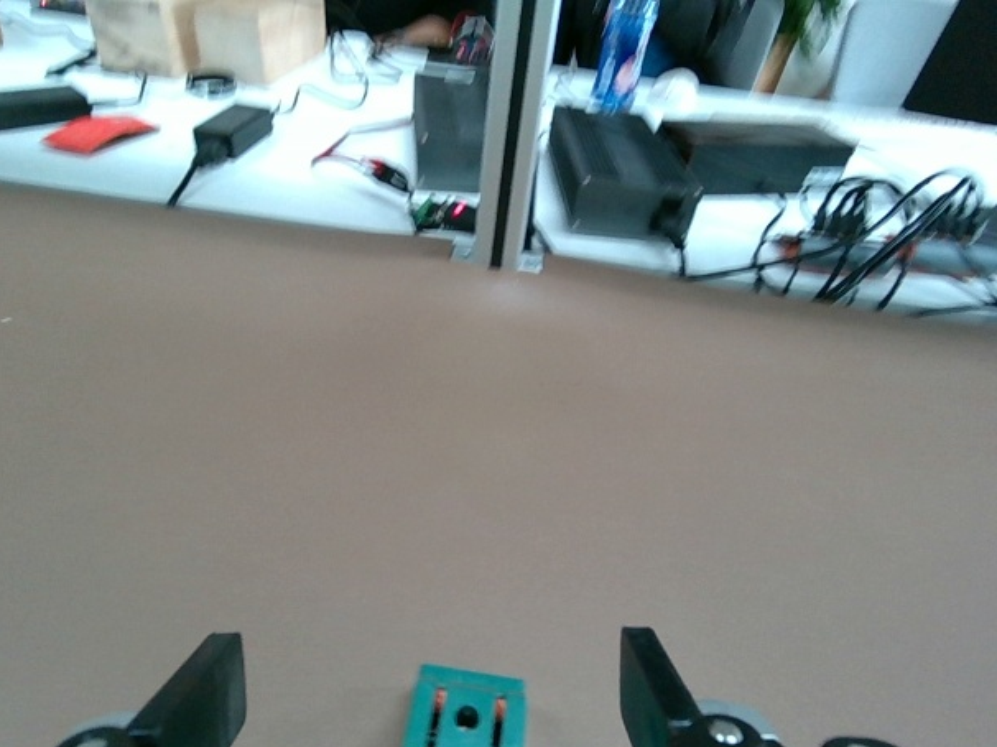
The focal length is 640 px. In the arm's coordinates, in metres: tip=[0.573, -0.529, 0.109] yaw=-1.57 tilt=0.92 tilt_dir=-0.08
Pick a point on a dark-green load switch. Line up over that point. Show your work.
Dark-green load switch: pixel (464, 733)
Spot straight below the gripper: (424, 743)
Error right in the picture ≈ 0.014 m
Error up in the picture ≈ 0.003 m
Picture right, in the arm's axes = (cos(yaw), sin(yaw)) = (cos(-1.57), sin(-1.57)) = (0.001, -1.000)
Picture up, in the arm's axes = (-sin(yaw), cos(yaw)) = (1.000, 0.001)
Move = error right · picture right + error up · picture up = 0.014 · (0.001, -1.000) + 0.003 · (1.000, 0.001) = (0.003, -0.014) m
Target = tip + move = (0.573, -0.529) + (0.003, -0.014) = (0.576, -0.543) m
Distance to move = √(0.003² + (-0.014)²) = 0.014 m
Lined up already (within 0.02 m)? 0.014 < 0.02, so yes
